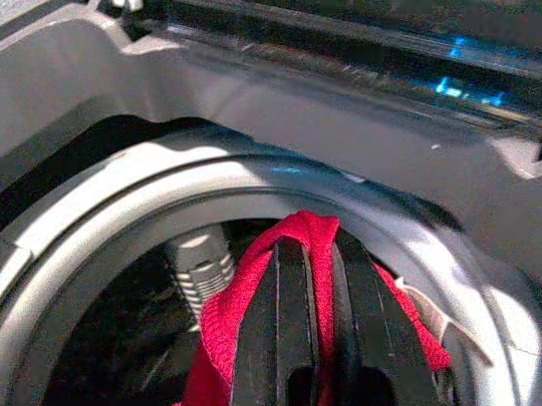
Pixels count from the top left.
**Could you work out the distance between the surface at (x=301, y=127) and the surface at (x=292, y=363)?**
21.3 centimetres

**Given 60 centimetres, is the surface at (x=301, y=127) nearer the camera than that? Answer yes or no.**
yes

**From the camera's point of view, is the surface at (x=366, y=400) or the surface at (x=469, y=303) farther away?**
the surface at (x=469, y=303)

